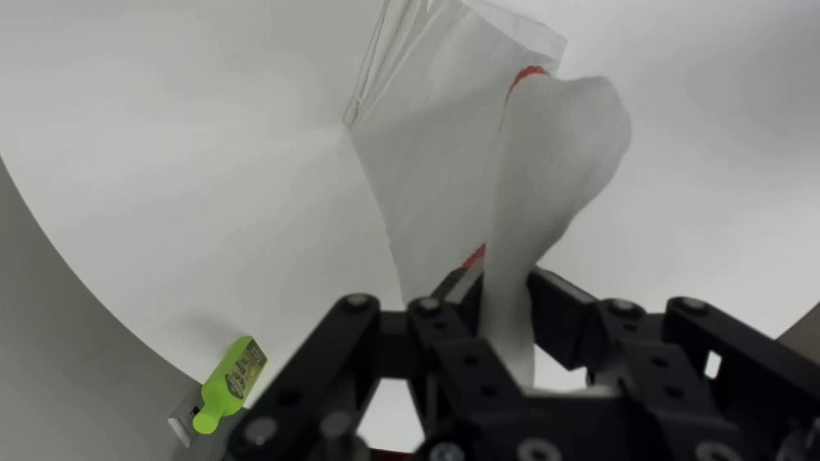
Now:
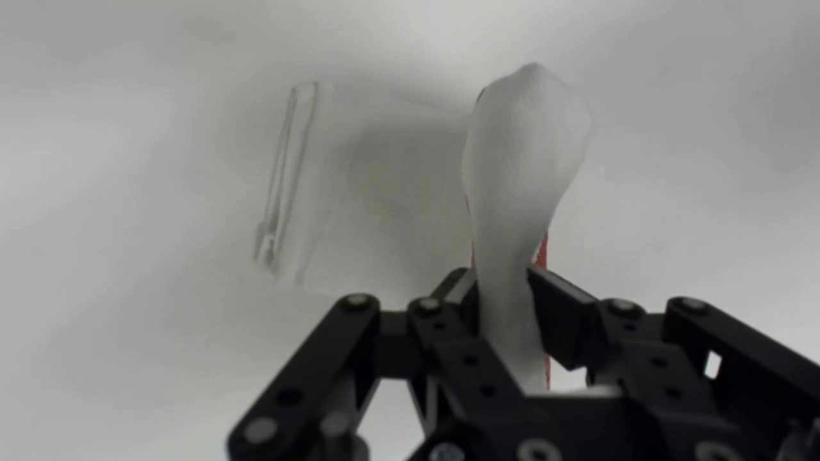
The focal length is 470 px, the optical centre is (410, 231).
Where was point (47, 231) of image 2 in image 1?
[202, 81]
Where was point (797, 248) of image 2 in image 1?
[798, 171]
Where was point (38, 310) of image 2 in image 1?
[187, 141]
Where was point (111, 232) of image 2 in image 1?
[246, 87]
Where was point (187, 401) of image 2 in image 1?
[279, 230]
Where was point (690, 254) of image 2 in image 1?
[698, 163]
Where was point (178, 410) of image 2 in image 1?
[271, 236]
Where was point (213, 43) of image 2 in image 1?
out of view
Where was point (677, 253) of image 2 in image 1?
[687, 161]
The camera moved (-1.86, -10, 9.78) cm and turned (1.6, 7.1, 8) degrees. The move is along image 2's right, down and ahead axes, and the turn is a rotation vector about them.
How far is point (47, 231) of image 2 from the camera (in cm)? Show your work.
Same point in image 1: (202, 81)
Lens distortion: small
Without the rotation = (202, 81) rotated by (-1.6, -7.1, -8) degrees = (110, 122)
Parallax in y = 122 - 231 = -109 px
Pixels from centre = 122 - 231 = -109 px
Depth = (focal length * move down - pixels from centre * move ahead) / parallax = (470 * (-10) - (-109) * 9.78) / (-109) = (-4700 - (-1066.02)) / (-109) = -3633.98 / (-109) = 33.3 cm
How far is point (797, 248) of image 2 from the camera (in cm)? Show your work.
Same point in image 1: (798, 171)
Lens distortion: small
Without the rotation = (798, 171) rotated by (-1.6, -7.1, -8) degrees = (698, 144)
Parallax in y = 144 - 248 = -104 px
Pixels from centre = 144 - 231 = -87 px
Depth = (focal length * move down - pixels from centre * move ahead) / parallax = (470 * (-10) - (-87) * 9.78) / (-104) = (-4700 - (-850.86)) / (-104) = -3849.14 / (-104) = 37.0 cm
